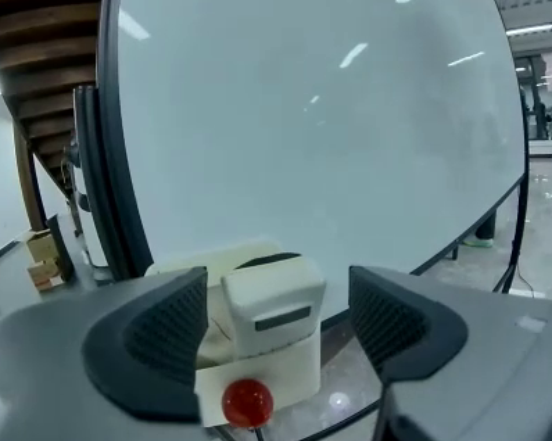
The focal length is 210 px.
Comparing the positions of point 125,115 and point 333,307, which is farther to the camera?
point 333,307

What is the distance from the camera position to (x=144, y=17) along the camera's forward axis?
0.120 metres

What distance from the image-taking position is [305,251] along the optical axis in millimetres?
245

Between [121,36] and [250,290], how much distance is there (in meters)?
0.240

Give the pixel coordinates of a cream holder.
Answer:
[254,369]

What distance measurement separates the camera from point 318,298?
12.1 centimetres

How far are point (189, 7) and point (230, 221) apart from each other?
0.221 m

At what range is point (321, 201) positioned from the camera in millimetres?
232

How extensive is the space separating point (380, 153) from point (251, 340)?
24.6 centimetres

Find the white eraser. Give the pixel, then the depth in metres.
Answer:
(275, 296), 0.111 metres

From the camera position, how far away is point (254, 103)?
179mm

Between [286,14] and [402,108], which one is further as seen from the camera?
[402,108]

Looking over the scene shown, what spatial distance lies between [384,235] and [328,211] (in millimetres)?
107

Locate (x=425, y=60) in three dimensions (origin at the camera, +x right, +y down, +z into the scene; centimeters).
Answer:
(24.6, -24.5, 22.8)

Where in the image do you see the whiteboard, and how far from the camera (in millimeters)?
(309,79), 187 millimeters

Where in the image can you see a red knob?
[244, 402]

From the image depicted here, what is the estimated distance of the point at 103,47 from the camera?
117mm

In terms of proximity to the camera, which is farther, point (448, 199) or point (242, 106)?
point (448, 199)

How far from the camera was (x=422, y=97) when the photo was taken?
24.3 cm

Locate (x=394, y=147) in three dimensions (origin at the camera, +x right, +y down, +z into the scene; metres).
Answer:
(0.161, -0.092, 0.247)

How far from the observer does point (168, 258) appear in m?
0.198
